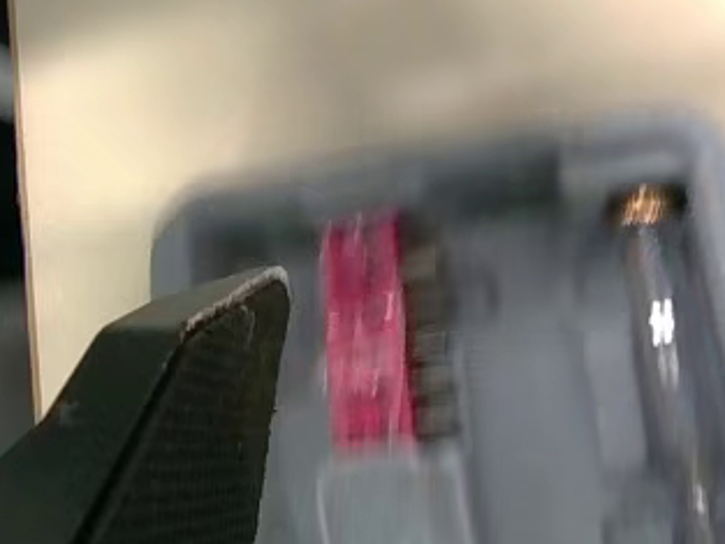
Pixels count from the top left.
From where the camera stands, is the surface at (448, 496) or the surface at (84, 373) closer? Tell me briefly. The surface at (84, 373) sits closer.
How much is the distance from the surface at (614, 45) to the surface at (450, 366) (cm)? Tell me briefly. Roughly 7.9cm.
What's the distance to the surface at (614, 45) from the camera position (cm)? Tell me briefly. Close to 19.1cm.
